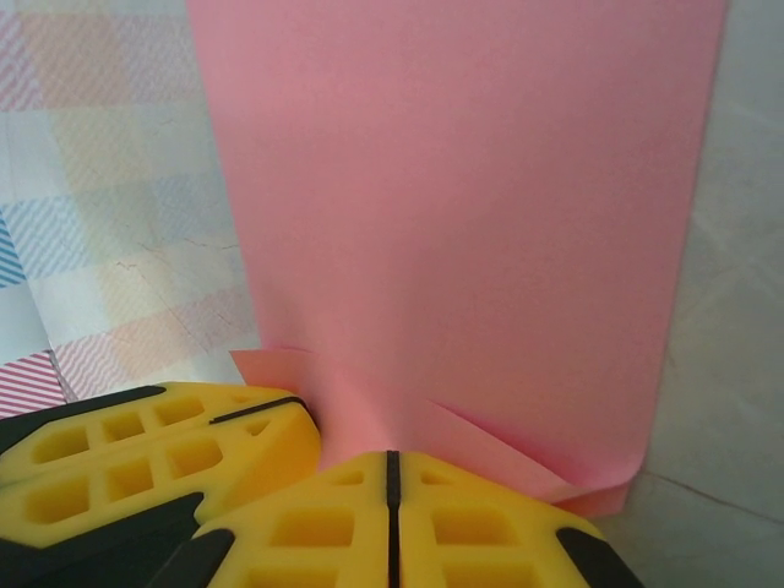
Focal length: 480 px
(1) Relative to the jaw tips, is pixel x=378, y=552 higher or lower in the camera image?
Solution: Lower
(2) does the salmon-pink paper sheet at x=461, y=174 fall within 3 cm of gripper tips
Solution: No
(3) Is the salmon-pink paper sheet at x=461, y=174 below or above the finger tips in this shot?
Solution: Above
